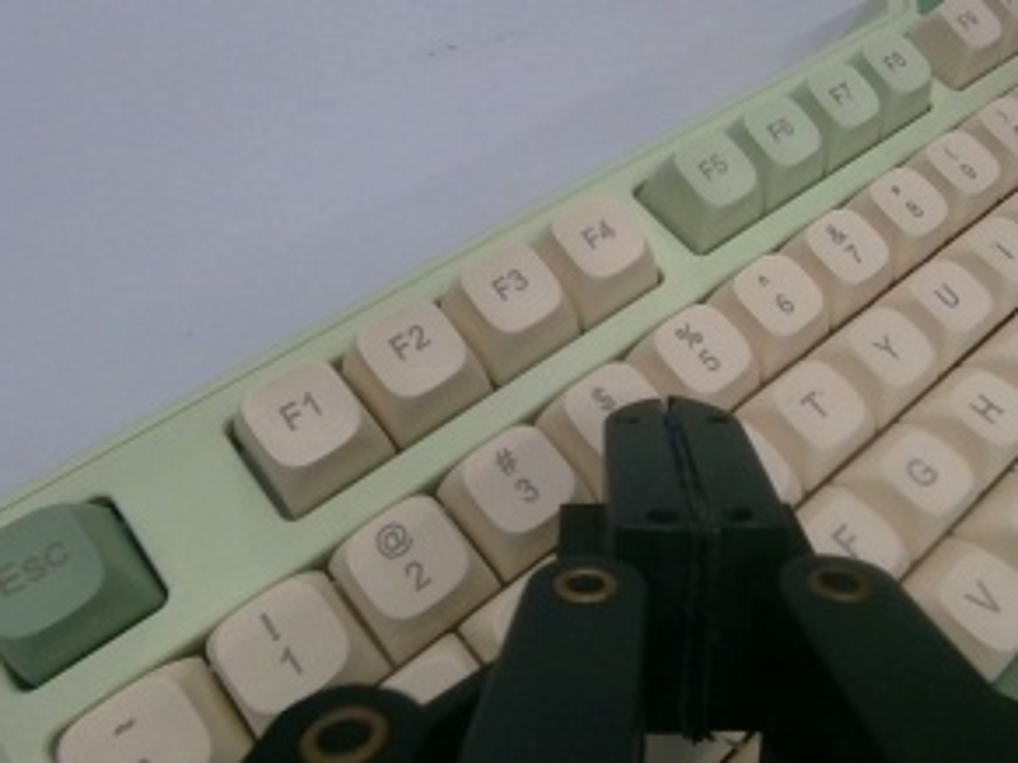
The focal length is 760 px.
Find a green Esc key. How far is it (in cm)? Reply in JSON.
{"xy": [57, 582], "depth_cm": 9.5}
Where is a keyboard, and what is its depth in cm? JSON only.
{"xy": [963, 257], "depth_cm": 14.5}
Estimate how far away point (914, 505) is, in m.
0.118
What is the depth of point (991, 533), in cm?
11.8
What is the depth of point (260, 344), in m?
0.161
